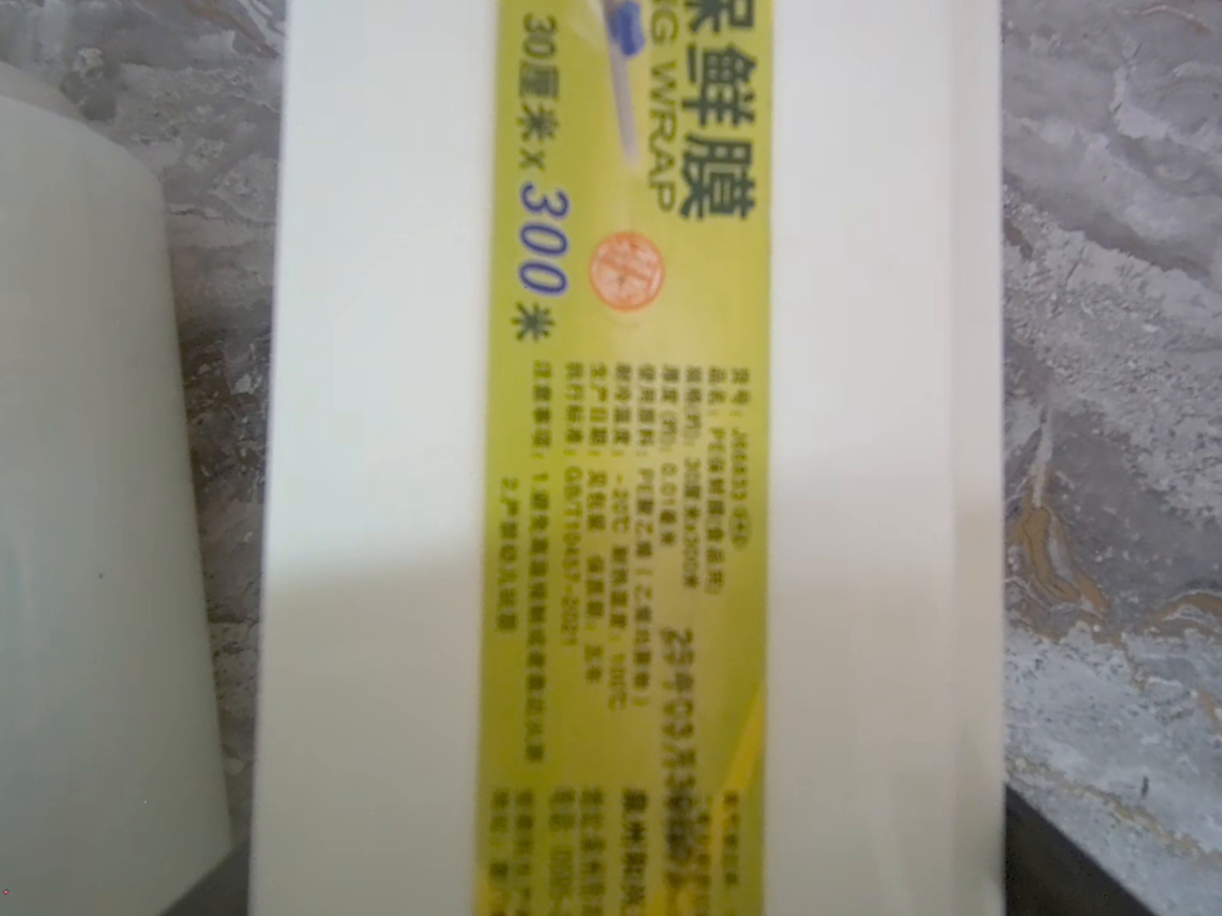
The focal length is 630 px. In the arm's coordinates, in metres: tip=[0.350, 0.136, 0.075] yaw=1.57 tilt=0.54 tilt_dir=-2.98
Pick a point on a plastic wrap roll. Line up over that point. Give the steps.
Plastic wrap roll: pixel (10, 786)
Spot straight below the gripper: (660, 815)
Error right in the picture ≈ -0.122 m
Error up in the picture ≈ -0.006 m (as if seen from straight overhead; perspective puts the point's pixel above the landing spot)
Picture right, in the arm's axes = (cos(yaw), sin(yaw)) = (cos(1.57), sin(1.57)) = (0.001, 1.000)
Picture up, in the arm's axes = (-sin(yaw), cos(yaw)) = (-1.000, 0.001)
Move = error right × picture right + error up × picture up = -0.122 × (0.001, 1.000) + (-0.006) × (-1.000, 0.001) = (0.006, -0.122) m
New position = tip + move = (0.350, 0.136) + (0.006, -0.122) = (0.356, 0.014) m
Length of the move = √(0.006² + (-0.122)²) = 0.122 m
Lined up already (within 0.02 m)? 0.122 ≥ 0.02, so no
